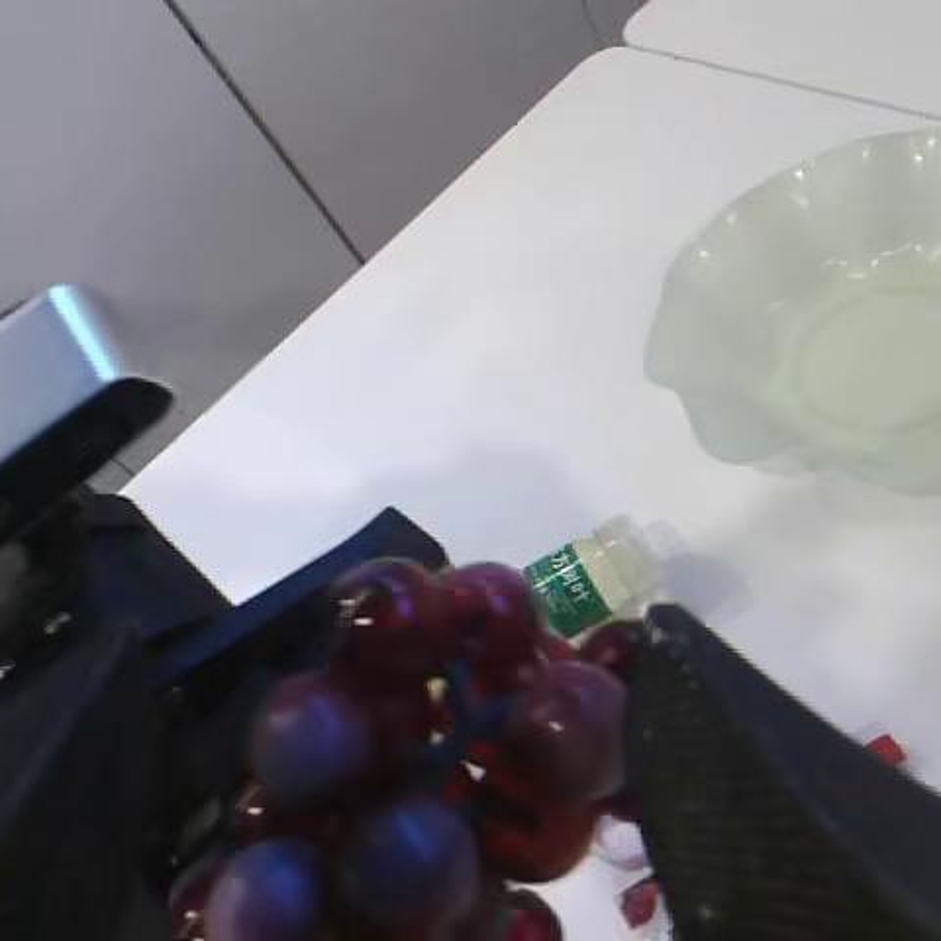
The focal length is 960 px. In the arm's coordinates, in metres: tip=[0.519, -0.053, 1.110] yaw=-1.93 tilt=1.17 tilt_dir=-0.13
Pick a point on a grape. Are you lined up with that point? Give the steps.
Grape: pixel (432, 724)
Going straight down, the gripper lands at: (482, 720)
Error right in the image: about -0.007 m
Error up in the image: about 0.001 m
Image right, in the arm's axes = (cos(yaw), sin(yaw)) = (cos(-1.93), sin(-1.93)) = (-0.352, -0.936)
Image up, in the arm's axes = (-sin(yaw), cos(yaw)) = (0.936, -0.352)
Move = error right * image right + error up * image up = -0.007 * (-0.352, -0.936) + 0.001 * (0.936, -0.352) = (0.003, 0.006) m
New position = tip + move = (0.519, -0.053) + (0.003, 0.006) = (0.522, -0.047) m
Length of the move = sqrt(0.003^2 + 0.006^2) = 0.007 m
Lined up (within 0.02 m)? 0.007 < 0.02, so yes
